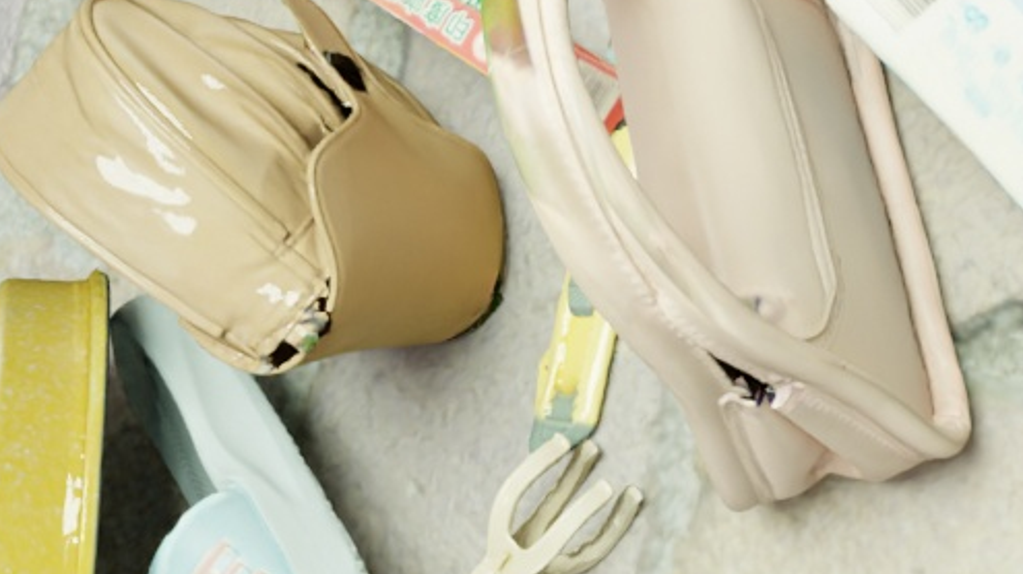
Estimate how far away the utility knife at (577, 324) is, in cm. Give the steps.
Edges: (619, 93), (550, 440)
Actual size across the line of sight: about 13.6 cm
Size in the image = sqrt((619 - 550)^2 + (440 - 93)^2) = 354 px
Focal length: about 1900 px
Depth = focal length * actual size / size in the image = 1900 * 13.6 / 354 = 73.0 cm
